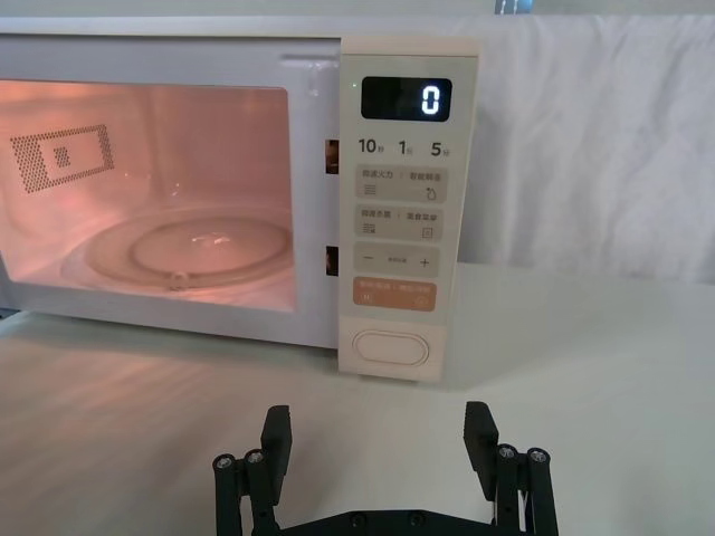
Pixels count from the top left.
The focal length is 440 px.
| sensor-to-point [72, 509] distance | 25.1 centimetres |
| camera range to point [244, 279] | 41.5 centimetres |
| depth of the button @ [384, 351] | 33.3 centimetres |
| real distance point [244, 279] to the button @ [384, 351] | 16.1 centimetres |
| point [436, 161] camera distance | 27.0 centimetres |
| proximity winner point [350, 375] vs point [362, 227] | Point [362, 227] |
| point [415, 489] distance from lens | 27.0 centimetres |
